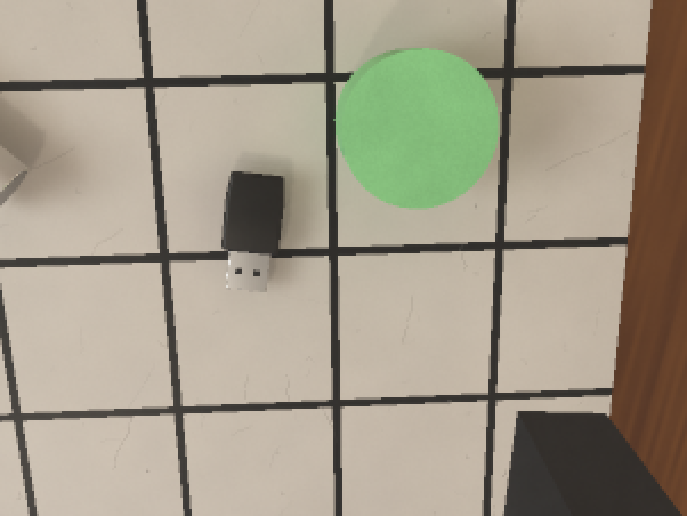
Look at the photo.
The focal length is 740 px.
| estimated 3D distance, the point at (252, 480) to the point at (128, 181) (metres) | 0.105 |
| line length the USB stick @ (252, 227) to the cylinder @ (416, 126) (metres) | 0.055 |
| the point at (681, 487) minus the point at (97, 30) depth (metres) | 0.056 |
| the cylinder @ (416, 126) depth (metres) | 0.188 |
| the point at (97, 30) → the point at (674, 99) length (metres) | 0.165 |
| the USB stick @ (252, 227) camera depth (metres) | 0.209 |
